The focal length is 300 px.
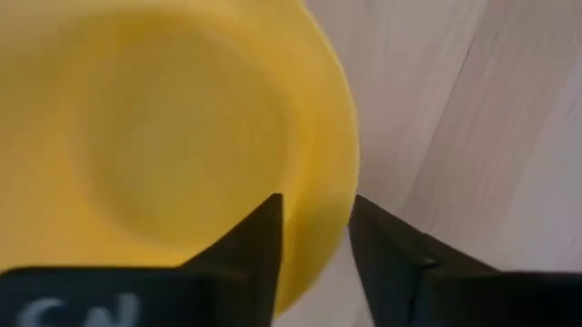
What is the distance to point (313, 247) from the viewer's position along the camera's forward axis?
0.311 feet

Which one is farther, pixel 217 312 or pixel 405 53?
pixel 405 53

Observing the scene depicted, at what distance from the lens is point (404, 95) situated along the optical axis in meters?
0.101

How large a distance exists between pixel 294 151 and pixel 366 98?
3.2 centimetres

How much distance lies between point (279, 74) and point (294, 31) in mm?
18

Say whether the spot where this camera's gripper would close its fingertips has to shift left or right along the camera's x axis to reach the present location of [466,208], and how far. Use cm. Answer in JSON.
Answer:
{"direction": "right", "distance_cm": 5.5}

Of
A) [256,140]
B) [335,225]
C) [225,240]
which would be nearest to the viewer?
[225,240]

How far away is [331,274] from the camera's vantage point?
4.19 inches

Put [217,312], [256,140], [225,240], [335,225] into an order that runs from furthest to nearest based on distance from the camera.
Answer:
[256,140], [335,225], [225,240], [217,312]

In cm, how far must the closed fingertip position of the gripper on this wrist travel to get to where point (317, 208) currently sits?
1.0

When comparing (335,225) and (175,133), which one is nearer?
(335,225)

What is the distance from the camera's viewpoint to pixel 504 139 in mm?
105

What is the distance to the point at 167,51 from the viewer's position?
0.357ft

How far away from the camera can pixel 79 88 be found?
110mm

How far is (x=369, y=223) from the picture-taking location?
8.6 centimetres

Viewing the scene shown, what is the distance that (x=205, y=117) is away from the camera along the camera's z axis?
0.113 m

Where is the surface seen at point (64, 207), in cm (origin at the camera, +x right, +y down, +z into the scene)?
(-8.5, 1.7, 11.1)

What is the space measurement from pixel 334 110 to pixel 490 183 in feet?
0.215

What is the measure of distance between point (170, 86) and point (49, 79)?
4.2 cm

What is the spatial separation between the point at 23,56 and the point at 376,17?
0.120 metres

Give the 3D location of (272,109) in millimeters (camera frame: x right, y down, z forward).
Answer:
(-6, -20, 111)

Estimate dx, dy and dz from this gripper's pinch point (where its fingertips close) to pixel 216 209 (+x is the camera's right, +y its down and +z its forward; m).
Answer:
(-0.039, 0.000, 0.008)

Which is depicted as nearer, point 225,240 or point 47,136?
point 225,240

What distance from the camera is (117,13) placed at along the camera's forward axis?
0.101 m

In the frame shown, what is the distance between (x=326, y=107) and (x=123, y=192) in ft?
0.286

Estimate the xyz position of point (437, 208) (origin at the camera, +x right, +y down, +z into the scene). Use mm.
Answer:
(54, 17, 106)

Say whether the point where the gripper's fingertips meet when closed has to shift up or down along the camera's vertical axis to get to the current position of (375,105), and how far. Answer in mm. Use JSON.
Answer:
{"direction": "up", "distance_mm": 38}
